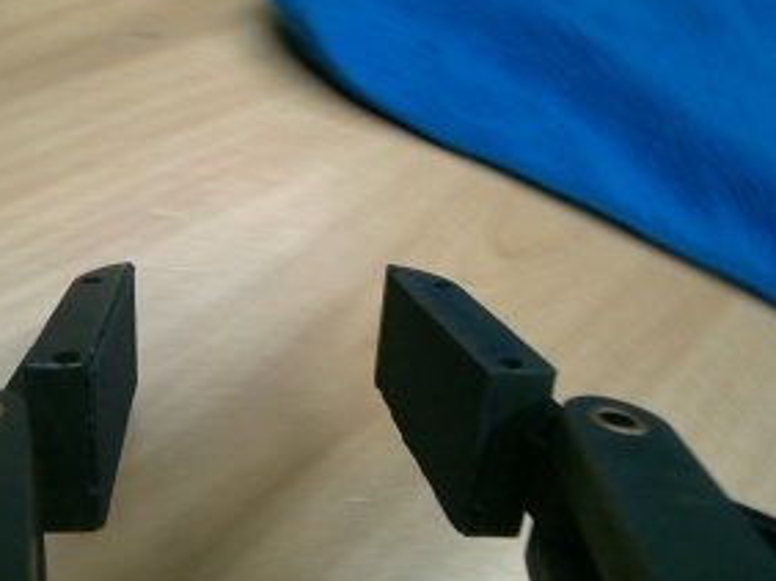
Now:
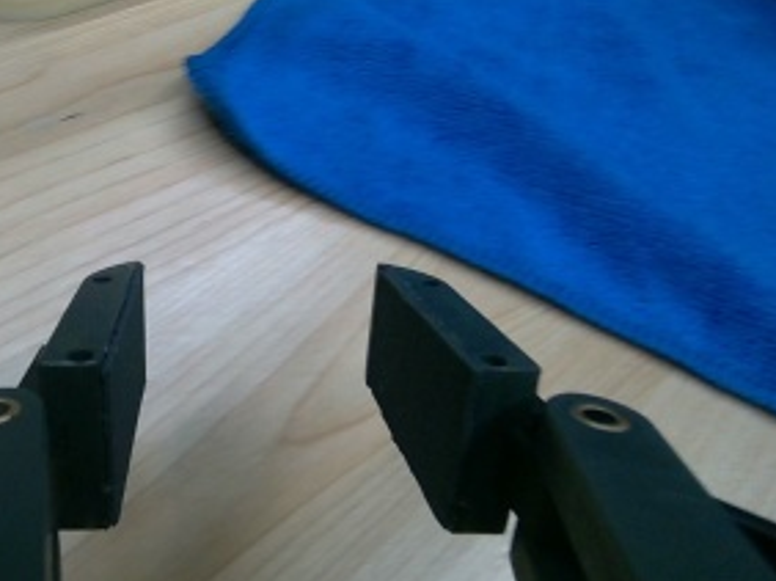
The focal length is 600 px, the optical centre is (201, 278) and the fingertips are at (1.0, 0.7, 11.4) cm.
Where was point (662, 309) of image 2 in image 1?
[730, 241]
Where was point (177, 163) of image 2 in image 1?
[253, 81]
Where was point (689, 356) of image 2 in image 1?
[760, 281]
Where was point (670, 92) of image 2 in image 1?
[733, 23]
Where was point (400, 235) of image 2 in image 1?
[477, 160]
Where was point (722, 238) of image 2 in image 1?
out of view
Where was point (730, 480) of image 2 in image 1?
out of view
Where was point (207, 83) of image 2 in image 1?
[292, 7]
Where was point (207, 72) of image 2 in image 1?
out of view
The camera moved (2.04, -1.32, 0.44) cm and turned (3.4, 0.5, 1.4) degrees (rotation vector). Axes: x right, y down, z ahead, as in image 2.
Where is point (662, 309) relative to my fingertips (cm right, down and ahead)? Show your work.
In image 1: (730, 241)
Lens distortion: small
Corrected for the turn = (730, 241) rotated by (-3.4, -0.5, -1.4) degrees = (719, 264)
Shift in x = 719 - 662 = 57 px
Pixels from centre = 719 - 201 = 518 px
Depth = (focal length * move right - pixels from centre * move ahead) / shift = (600 * 2.04 - 518 * 0.44) / 57 = (1224 - 227.92) / 57 = 996.08 / 57 = 17.5 cm
Right of the camera = (x - centre x) * depth / focal length = (662 - 201) * 17.5 / 600 = 13.4 cm
Down from the camera = (y - centre y) * depth / focal length = (309 - 278) * 17.5 / 600 = 0.9 cm
From the fingertips = (right, down, depth) - fingertips = (13.4, 0.9, 17.5) - (1.0, 0.7, 11.4) = (12.4, 0.2, 6.1) cm
Between the fingers? no
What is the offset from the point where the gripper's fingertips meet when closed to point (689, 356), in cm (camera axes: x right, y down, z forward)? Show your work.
In image 1: (760, 281)
Lens distortion: small
Corrected for the turn = (760, 281) rotated by (-3.4, -0.5, -1.4) degrees = (751, 303)
Shift in x = 751 - 689 = 62 px
Pixels from centre = 751 - 201 = 550 px
Depth = (focal length * move right - pixels from centre * move ahead) / shift = (600 * 2.04 - 550 * 0.44) / 62 = (1224 - 242) / 62 = 982 / 62 = 15.8 cm
Right of the camera ≈ 13.0 cm
Down from the camera ≈ 2.1 cm
From the fingertips = (right, down, depth) - fingertips = (13.0, 2.1, 15.8) - (1.0, 0.7, 11.4) = (12.0, 1.4, 4.4) cm
Between the fingers? no
